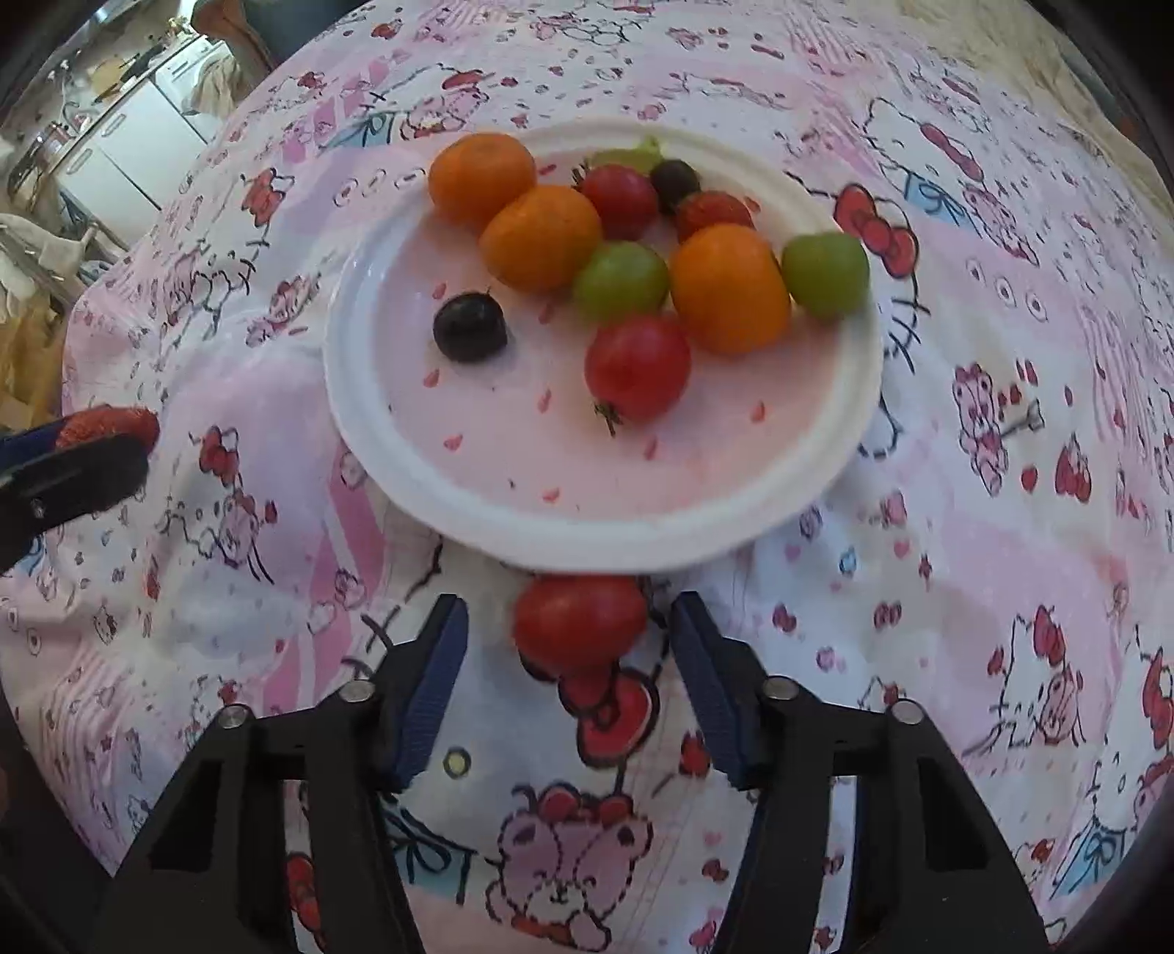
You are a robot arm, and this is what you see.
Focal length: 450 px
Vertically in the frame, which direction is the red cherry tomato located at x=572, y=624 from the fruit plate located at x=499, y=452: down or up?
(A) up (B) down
(B)
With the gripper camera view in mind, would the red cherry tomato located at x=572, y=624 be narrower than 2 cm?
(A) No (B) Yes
(A)
